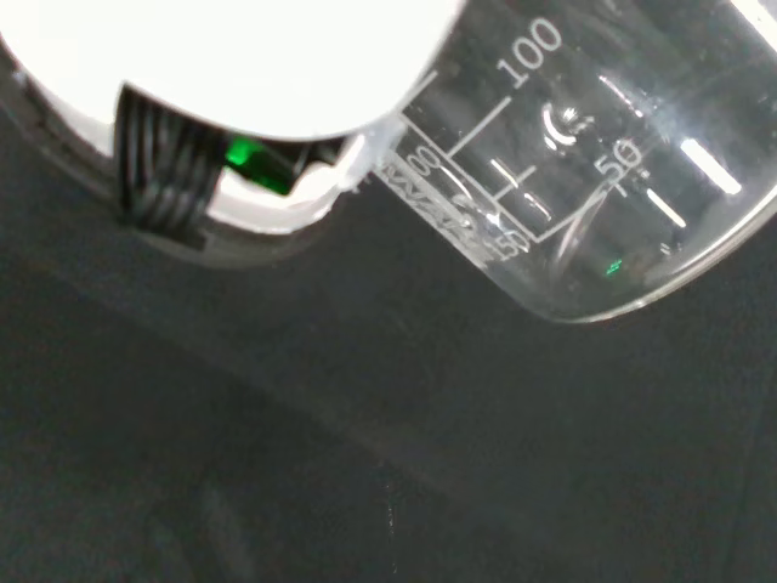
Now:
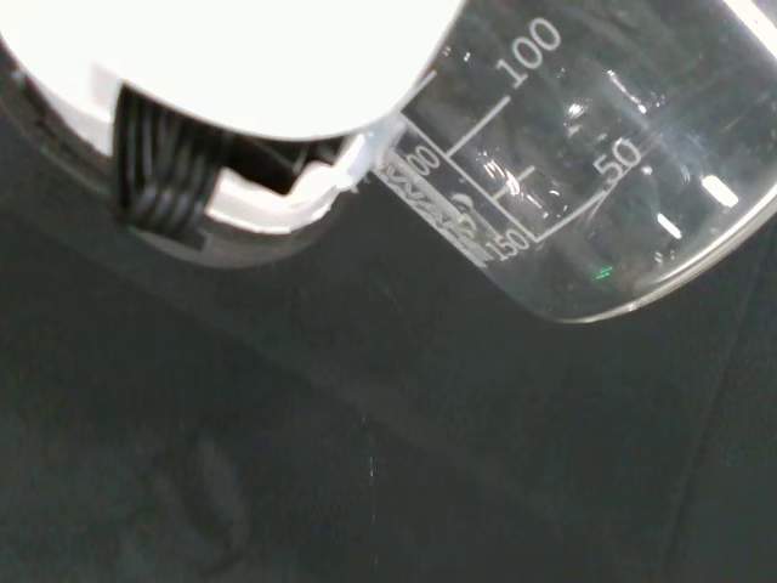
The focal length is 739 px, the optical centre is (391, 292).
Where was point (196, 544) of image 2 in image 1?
out of view
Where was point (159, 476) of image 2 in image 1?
[160, 528]
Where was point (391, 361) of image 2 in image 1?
[408, 399]
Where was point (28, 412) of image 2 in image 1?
[18, 459]
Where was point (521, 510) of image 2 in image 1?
[555, 562]
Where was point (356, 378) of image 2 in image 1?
[370, 418]
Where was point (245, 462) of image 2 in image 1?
[253, 511]
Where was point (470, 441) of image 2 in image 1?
[496, 485]
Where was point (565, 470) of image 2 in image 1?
[600, 517]
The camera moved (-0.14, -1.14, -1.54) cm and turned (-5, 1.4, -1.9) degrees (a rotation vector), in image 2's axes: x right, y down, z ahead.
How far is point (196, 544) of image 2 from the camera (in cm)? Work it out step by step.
Match in image 1: out of view, so can't triangulate
Estimated depth ≈ 24.9 cm
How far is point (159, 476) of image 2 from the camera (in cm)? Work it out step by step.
Match in image 1: (160, 528)
Lens distortion: small
Without the rotation = (160, 528) rotated by (5, -1.4, 1.9) degrees = (139, 452)
Shift in y = 452 − 476 = -24 px
Pixels from centre = 452 − 292 = 160 px
Depth = (focal length × move down − pixels from centre × move ahead) ÷ shift = (739 × (-1.14) − 160 × (-1.54)) ÷ (-24) = (-842.46 − (-246.4)) ÷ (-24) = -596.06 ÷ (-24) = 24.8 cm
